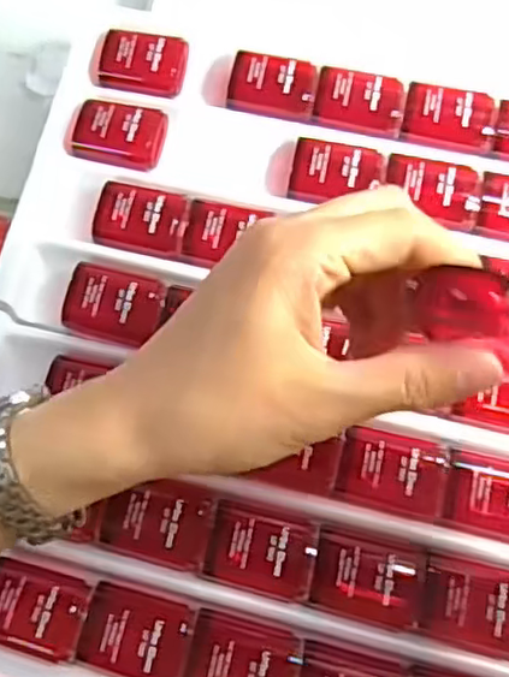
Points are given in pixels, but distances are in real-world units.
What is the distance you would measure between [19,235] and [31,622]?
0.165m

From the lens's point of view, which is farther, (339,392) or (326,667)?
(326,667)

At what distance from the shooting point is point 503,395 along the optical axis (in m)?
0.317

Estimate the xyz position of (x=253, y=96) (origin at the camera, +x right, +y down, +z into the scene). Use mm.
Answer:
(0, -118, 352)

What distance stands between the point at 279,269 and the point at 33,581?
17.5 centimetres

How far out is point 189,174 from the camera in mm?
362

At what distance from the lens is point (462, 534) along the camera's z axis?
31.3 cm

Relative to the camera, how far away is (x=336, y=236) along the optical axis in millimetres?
214

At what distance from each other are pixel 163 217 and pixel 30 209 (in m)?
0.066

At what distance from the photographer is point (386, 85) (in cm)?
35.3

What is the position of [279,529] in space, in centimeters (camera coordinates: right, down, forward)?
(1.0, 7.5, 30.6)

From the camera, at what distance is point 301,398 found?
0.701 feet

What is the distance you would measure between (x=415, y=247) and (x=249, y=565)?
0.149m

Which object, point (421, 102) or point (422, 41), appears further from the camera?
point (422, 41)

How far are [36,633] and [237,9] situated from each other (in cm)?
34.9

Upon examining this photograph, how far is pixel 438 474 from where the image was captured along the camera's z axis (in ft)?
1.019

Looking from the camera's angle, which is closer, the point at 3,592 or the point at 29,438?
the point at 29,438

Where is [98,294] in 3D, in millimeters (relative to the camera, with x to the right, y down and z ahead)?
(-69, -20, 326)

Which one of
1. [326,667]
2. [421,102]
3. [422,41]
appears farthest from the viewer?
[422,41]

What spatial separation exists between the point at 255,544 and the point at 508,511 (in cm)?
10.0

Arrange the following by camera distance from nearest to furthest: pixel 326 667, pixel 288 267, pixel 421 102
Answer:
pixel 288 267
pixel 326 667
pixel 421 102

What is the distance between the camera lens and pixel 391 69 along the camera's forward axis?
0.441m

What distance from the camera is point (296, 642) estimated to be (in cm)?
29.9
